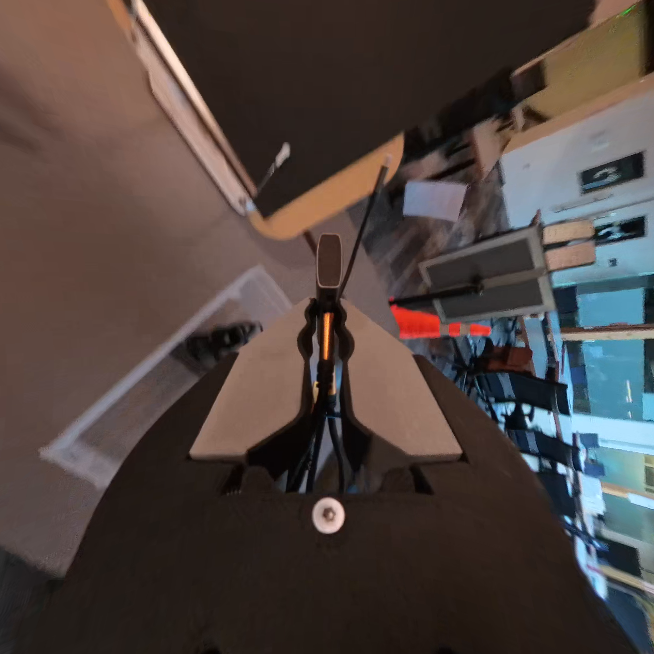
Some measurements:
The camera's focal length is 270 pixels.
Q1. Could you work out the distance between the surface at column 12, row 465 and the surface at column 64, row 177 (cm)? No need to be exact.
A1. Best guess: 31 cm.

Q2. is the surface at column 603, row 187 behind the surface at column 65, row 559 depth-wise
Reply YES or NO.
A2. YES

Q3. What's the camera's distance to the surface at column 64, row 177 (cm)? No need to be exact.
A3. Around 32 cm.

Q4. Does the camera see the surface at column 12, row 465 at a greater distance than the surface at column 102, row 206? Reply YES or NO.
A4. NO

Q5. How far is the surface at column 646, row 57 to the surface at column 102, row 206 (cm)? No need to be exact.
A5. Around 802 cm.

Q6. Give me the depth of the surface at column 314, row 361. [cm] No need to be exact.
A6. Somewhere near 48 cm.

